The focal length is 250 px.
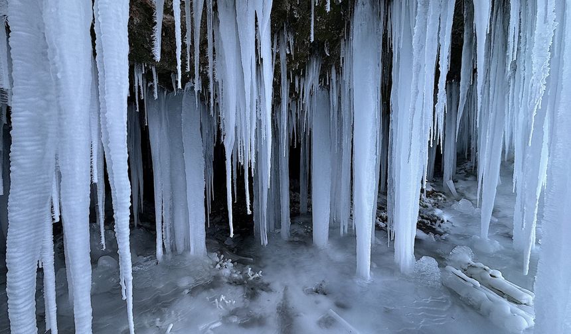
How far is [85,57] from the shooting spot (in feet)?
3.88

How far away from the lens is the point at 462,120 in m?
8.20

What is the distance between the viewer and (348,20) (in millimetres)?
2904

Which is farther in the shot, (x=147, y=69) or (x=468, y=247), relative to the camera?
(x=468, y=247)

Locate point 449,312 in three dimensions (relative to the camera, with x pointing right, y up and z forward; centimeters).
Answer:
(182, -161, 281)

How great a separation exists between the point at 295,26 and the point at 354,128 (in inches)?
55.2

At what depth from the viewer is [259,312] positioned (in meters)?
3.02

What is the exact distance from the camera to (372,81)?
304 cm

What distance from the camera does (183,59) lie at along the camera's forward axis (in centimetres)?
314

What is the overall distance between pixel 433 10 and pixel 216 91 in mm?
3076

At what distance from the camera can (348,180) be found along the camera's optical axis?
4.89m

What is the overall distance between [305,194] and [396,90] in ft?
17.0

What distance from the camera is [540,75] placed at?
5.33 ft

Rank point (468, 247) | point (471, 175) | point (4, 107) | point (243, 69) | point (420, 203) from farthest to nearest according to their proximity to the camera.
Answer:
1. point (471, 175)
2. point (420, 203)
3. point (468, 247)
4. point (4, 107)
5. point (243, 69)

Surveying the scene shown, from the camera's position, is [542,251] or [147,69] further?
[147,69]

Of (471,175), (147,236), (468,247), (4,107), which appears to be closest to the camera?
(4,107)

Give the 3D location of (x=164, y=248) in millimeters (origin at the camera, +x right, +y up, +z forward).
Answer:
(-2209, -1495, 4641)

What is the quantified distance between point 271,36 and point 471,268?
4.13m

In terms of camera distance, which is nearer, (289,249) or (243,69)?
(243,69)

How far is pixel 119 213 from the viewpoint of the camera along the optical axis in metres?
1.24

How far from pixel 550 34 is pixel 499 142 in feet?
8.22

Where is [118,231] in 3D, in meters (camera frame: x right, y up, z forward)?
(-0.82, -0.32, 1.25)

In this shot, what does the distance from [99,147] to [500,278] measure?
4.99m
